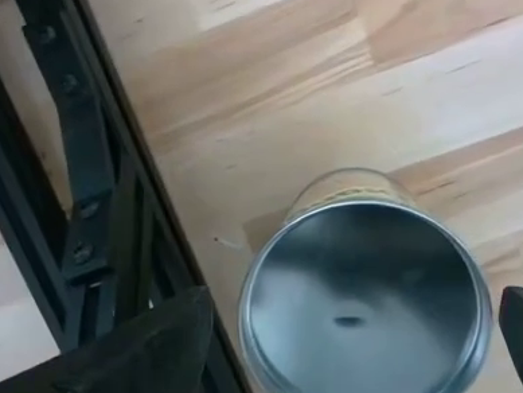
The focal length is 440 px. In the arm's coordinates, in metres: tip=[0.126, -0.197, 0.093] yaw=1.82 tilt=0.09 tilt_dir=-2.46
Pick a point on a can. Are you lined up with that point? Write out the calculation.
Can: at (362, 320)
Where the gripper would land: (357, 294)
Gap right in the image ≈ 0.002 m
Gap up in the image ≈ -0.009 m
Image right, in the arm's axes = (cos(yaw), sin(yaw)) = (cos(1.82), sin(1.82)) = (-0.247, 0.969)
Image up, in the arm's axes = (-sin(yaw), cos(yaw)) = (-0.969, -0.247)
Move = gap right × image right + gap up × image up = 0.002 × (-0.247, 0.969) + (-0.009) × (-0.969, -0.247) = (0.008, 0.004) m
New position = tip + move = (0.126, -0.197) + (0.008, 0.004) = (0.134, -0.193) m
Length of the move = √(0.008² + 0.004²) = 0.009 m
Lined up (within 0.02 m)? 0.009 < 0.02, so yes
